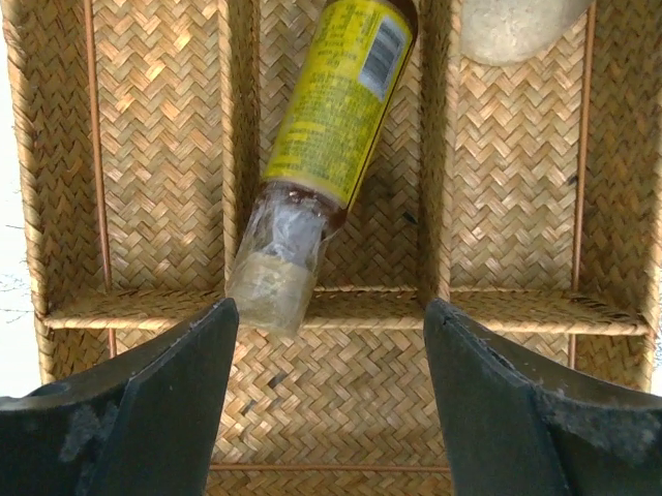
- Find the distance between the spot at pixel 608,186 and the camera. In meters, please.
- 0.207 m
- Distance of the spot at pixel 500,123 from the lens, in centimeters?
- 22.8 cm
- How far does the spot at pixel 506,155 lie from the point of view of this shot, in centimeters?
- 23.0 cm
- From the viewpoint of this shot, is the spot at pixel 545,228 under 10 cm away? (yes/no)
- No
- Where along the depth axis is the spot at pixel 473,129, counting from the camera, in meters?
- 0.229 m
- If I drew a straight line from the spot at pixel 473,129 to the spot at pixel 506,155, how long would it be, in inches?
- 0.9 in
